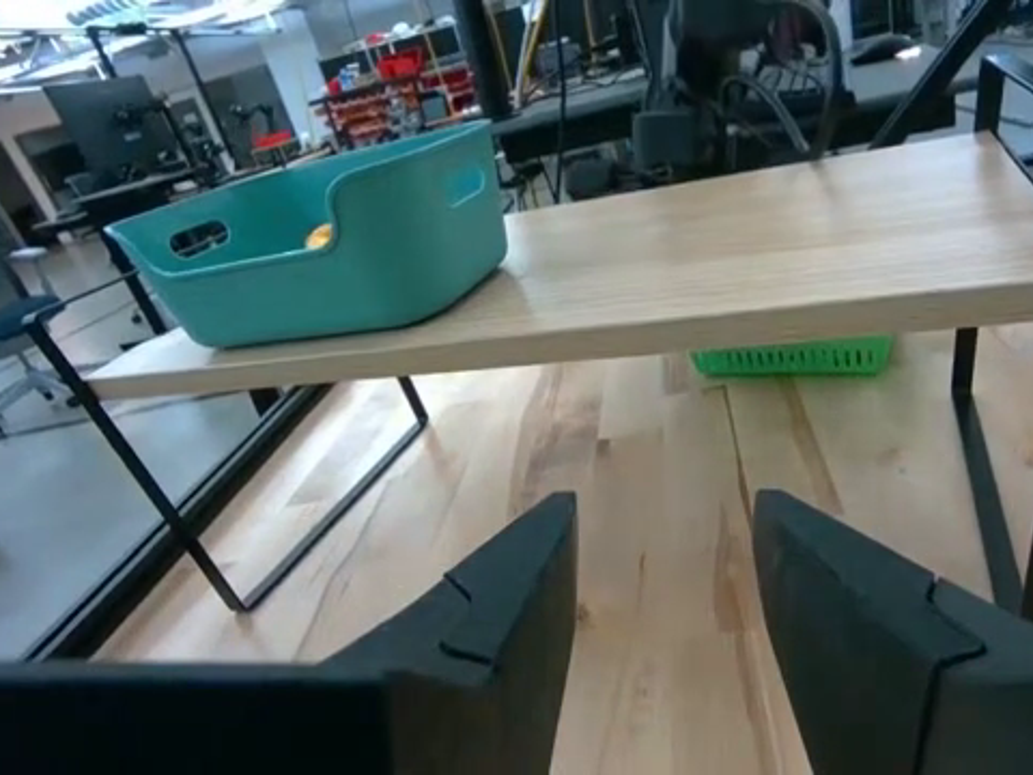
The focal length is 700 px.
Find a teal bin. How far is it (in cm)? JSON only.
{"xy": [252, 289], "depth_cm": 27.6}
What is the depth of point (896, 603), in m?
0.069
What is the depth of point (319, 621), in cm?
35.8
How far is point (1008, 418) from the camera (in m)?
0.372
